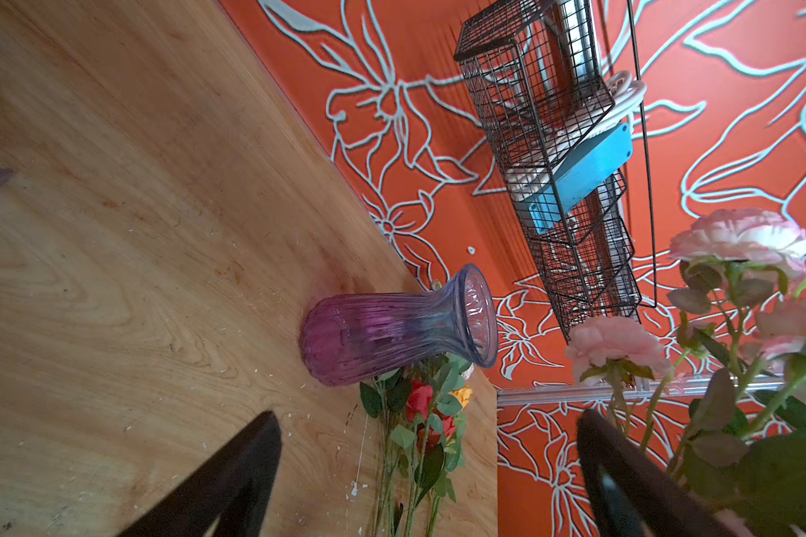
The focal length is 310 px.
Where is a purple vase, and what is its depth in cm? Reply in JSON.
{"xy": [364, 333], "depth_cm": 34.5}
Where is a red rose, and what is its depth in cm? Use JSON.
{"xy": [420, 398], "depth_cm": 48.3}
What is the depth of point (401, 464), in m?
0.479
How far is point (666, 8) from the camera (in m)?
0.353
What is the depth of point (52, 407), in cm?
20.5
